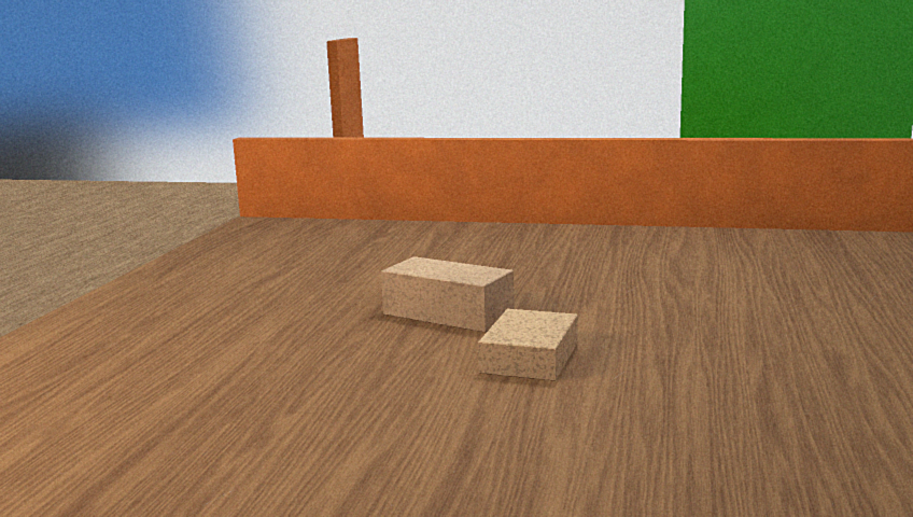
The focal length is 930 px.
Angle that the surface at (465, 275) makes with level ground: 0 deg
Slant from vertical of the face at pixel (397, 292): 0 deg
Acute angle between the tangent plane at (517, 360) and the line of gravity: 0 deg
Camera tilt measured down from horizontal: 16 deg
